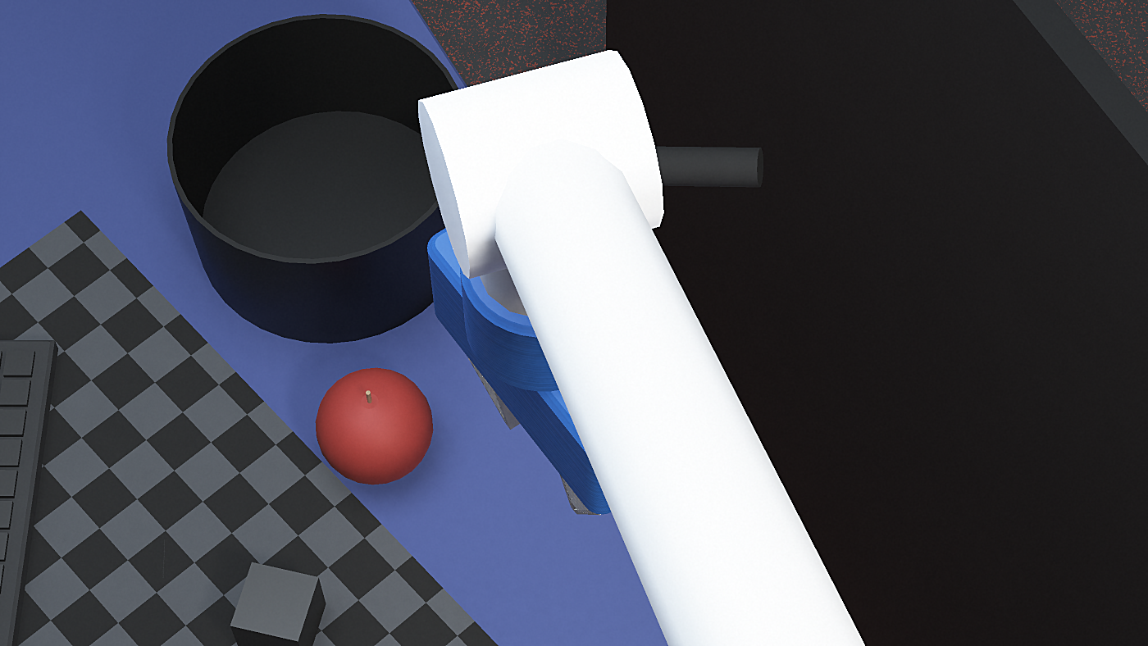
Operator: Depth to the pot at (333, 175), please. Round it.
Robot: roughly 4ft
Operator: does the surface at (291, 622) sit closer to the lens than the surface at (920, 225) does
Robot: yes
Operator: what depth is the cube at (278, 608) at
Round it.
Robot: roughly 4ft
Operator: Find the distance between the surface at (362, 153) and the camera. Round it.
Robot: roughly 4ft
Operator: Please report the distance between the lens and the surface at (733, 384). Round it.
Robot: roughly 7ft
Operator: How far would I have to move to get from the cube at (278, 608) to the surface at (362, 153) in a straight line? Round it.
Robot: roughly 1ft
